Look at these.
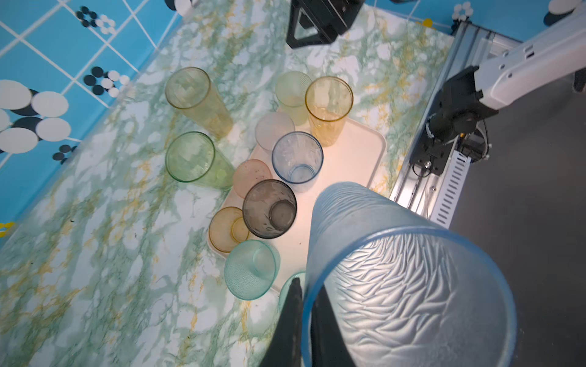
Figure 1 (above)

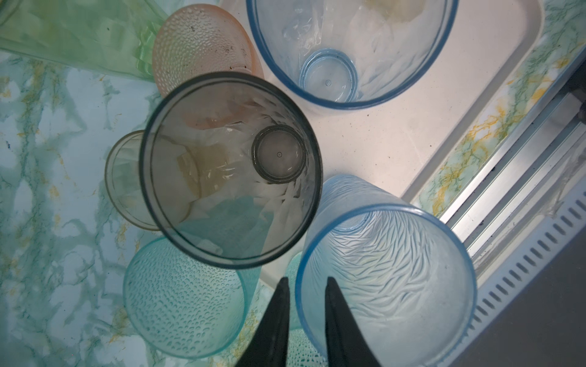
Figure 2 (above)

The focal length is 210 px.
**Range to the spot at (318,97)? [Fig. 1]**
39.0 cm

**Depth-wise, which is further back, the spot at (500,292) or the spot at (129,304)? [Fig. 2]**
the spot at (500,292)

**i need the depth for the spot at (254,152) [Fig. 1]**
47.8 cm

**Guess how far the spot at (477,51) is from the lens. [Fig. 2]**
20.7 cm

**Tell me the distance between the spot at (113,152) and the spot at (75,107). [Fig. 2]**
15.1 cm

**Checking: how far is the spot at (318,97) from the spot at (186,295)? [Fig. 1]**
45.0 cm

